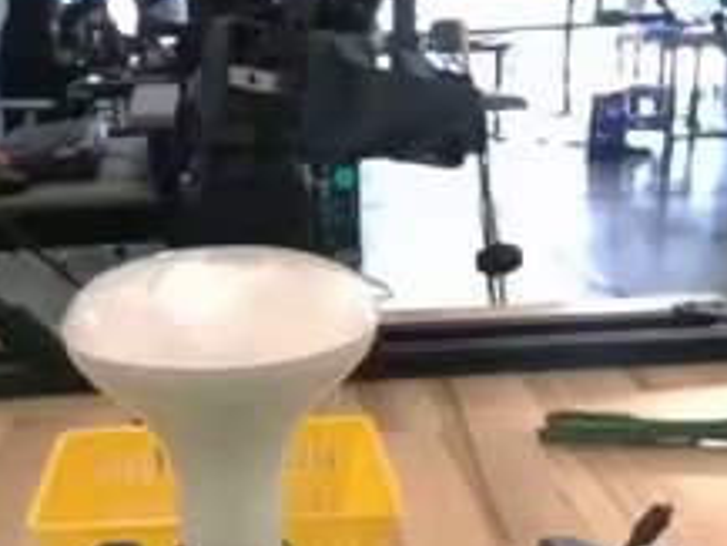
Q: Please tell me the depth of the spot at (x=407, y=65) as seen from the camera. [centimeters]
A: The camera is 58.9 cm from the spot at (x=407, y=65).
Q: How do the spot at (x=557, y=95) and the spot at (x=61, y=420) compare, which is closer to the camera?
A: The spot at (x=61, y=420) is in front.
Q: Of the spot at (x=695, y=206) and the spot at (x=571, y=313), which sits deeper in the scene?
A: The spot at (x=695, y=206) is more distant.
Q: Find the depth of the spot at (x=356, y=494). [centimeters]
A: Looks like 50.8 cm.
